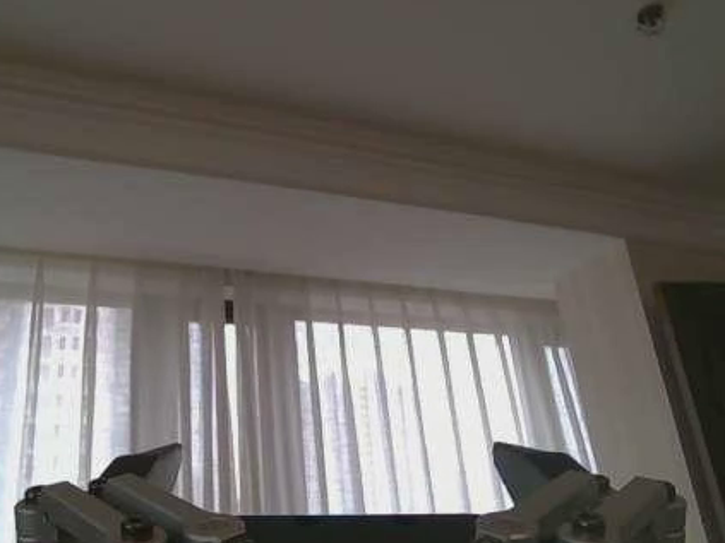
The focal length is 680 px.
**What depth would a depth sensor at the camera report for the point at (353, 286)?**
The scene depth at the point at (353, 286) is 3.15 meters.

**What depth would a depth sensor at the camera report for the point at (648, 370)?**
The scene depth at the point at (648, 370) is 2.51 meters.

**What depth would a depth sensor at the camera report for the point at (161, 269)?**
The scene depth at the point at (161, 269) is 2.72 meters.

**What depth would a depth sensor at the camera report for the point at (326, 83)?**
The scene depth at the point at (326, 83) is 2.05 meters.

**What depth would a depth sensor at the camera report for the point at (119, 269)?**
The scene depth at the point at (119, 269) is 2.64 meters.

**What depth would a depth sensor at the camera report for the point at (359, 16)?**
The scene depth at the point at (359, 16) is 1.81 meters.

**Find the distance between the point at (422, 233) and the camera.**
The scene depth at the point at (422, 233) is 2.50 meters.

